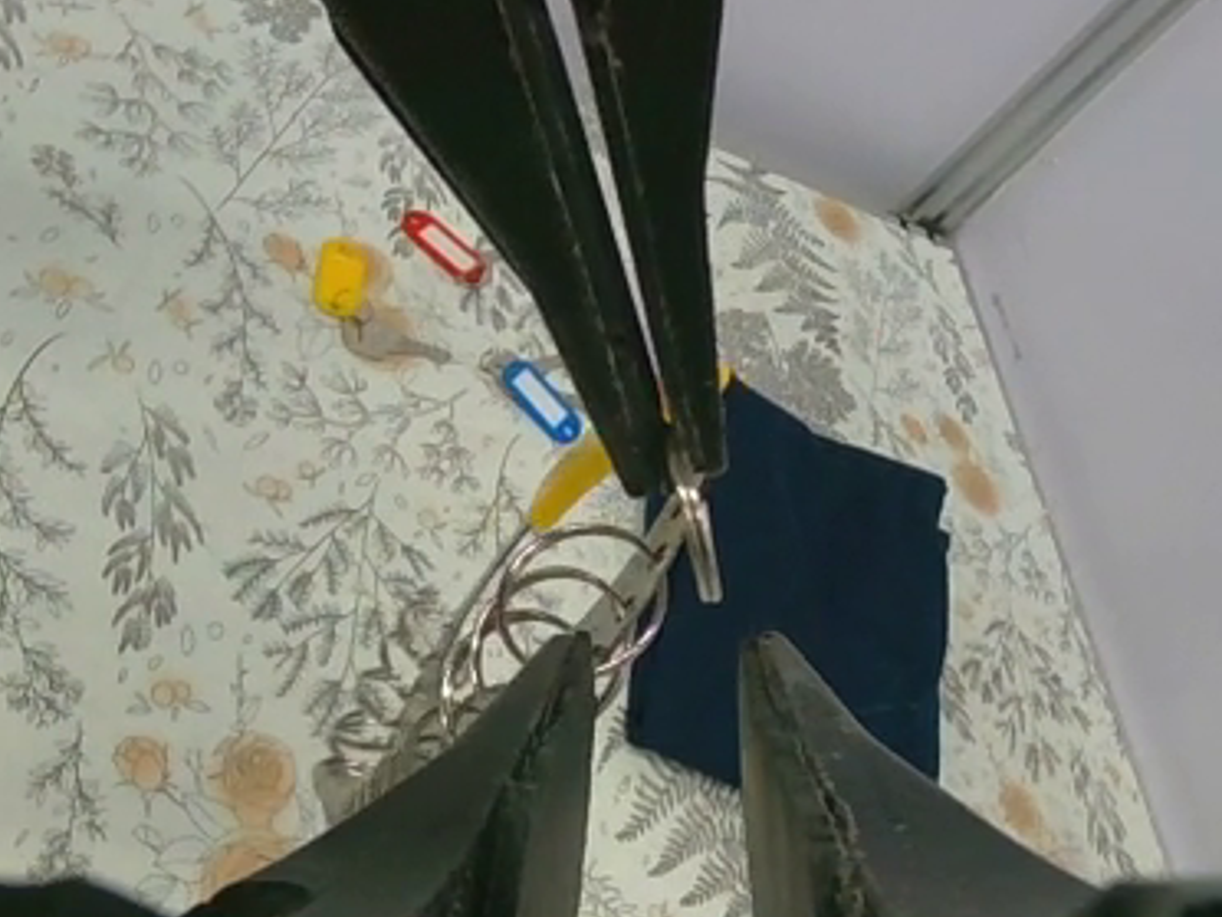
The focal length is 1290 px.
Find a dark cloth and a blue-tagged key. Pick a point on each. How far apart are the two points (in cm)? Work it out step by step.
Dark cloth: at (829, 527), depth ≈ 65.7 cm
Blue-tagged key: at (527, 386), depth ≈ 61.7 cm
Offset in the image plane ≈ 16.4 cm
Depth offset = 65.7 − 61.7 = 4.0 cm
Total distance = √(offset in the image plane² + depth offset²) = √(16.4² + 4.0²) = 16.9 cm
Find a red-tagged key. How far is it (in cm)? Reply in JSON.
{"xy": [435, 238], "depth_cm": 63.8}
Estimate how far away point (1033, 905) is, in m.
0.073
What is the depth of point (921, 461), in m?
0.798
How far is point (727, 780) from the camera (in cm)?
55.5
